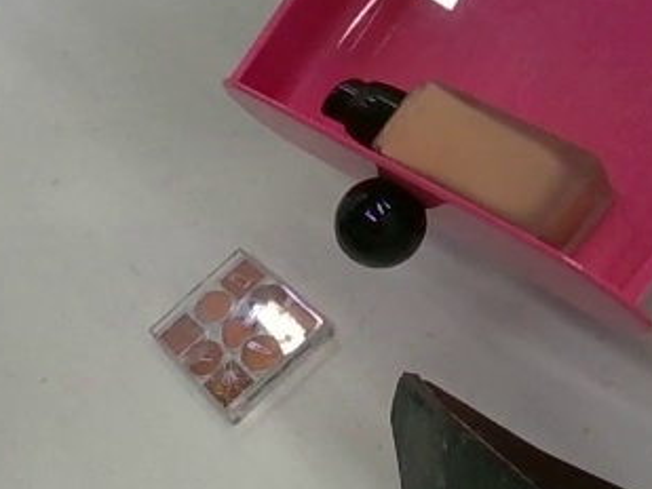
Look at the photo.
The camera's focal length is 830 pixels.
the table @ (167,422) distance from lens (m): 0.392
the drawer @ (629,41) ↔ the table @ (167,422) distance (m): 0.253
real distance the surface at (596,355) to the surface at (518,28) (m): 0.139
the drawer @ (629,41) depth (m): 0.293
